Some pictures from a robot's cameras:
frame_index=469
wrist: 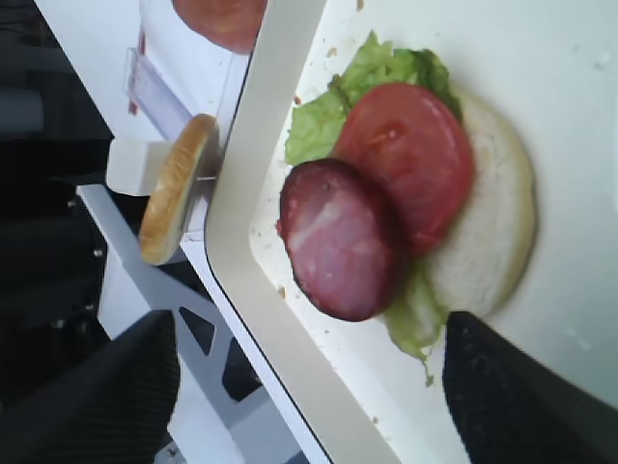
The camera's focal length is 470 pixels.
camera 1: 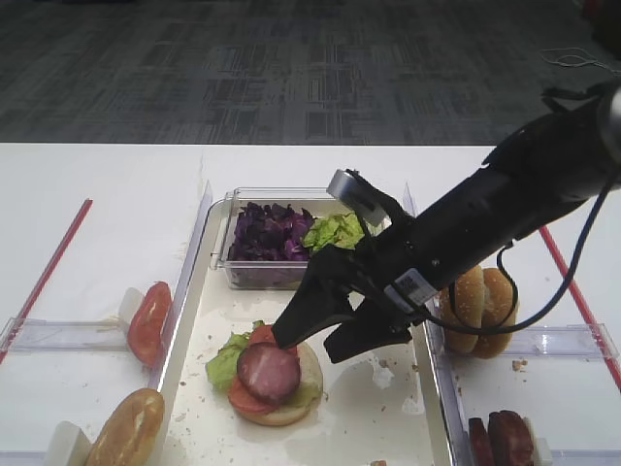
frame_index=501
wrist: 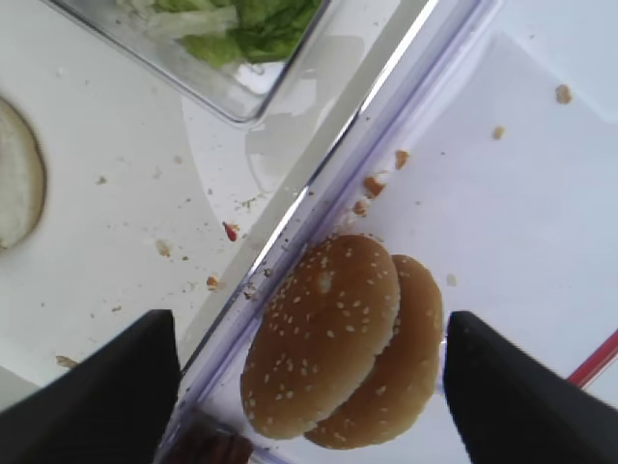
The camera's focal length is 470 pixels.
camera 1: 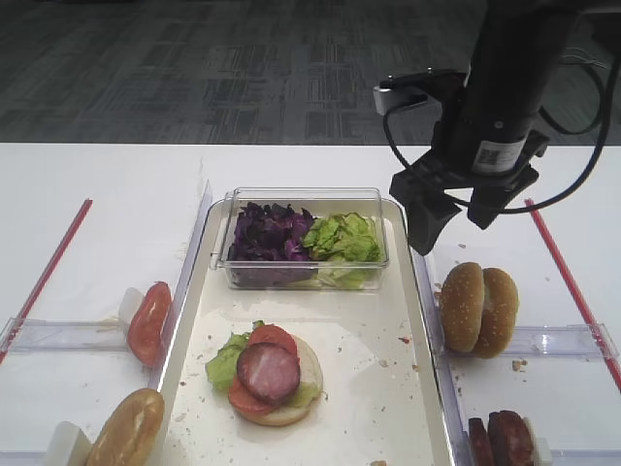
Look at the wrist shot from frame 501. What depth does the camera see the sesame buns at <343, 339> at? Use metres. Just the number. 0.160
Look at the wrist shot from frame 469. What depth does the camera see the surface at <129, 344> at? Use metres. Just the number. 0.097
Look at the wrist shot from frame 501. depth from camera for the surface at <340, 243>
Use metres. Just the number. 0.196
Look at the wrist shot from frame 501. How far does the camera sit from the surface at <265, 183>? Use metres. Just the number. 0.233
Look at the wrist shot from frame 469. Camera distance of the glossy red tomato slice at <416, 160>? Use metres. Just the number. 0.149
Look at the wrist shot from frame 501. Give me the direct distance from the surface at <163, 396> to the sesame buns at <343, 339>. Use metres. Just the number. 0.067
